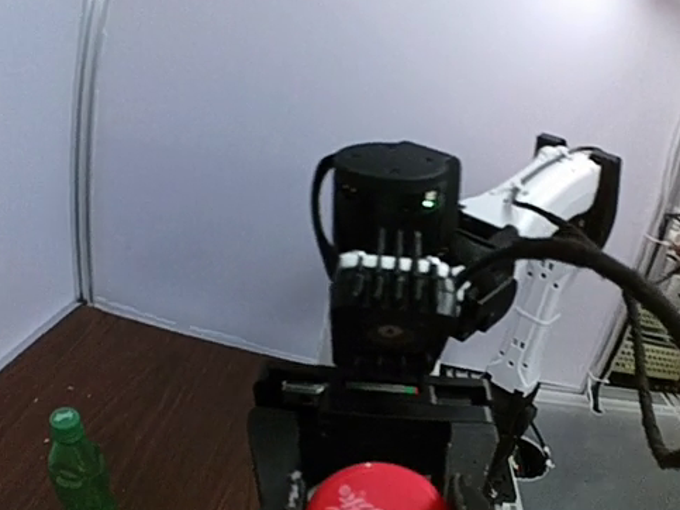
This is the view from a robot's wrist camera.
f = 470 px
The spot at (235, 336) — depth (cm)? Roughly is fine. I'd estimate 86 cm.
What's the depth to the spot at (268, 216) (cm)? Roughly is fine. I'd estimate 77 cm.
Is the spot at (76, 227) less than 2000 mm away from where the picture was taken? Yes
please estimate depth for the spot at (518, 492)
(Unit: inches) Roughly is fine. That's 22 in.
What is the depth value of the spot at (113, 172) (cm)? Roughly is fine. Depth: 79 cm.
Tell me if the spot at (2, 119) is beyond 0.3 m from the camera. Yes
